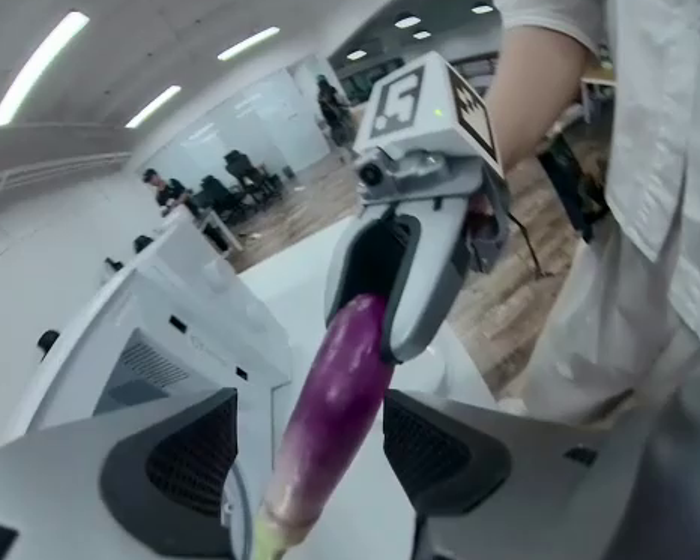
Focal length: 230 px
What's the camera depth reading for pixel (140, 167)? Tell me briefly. Along the camera's viewing axis, pixel (140, 167) is 3.27m out.
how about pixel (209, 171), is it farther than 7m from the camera Nope.
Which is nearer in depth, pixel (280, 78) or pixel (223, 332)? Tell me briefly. Of pixel (280, 78) and pixel (223, 332), nearest the camera position is pixel (223, 332).
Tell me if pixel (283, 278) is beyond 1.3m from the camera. Nope.
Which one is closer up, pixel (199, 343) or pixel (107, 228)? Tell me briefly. Of pixel (107, 228) and pixel (199, 343), the one nearer the lens is pixel (199, 343).
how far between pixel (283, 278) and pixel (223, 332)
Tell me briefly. The distance from pixel (283, 278) to pixel (223, 332) is 0.32m.
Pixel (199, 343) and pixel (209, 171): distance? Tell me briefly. A string stretched from pixel (199, 343) to pixel (209, 171) would measure 5.41m.
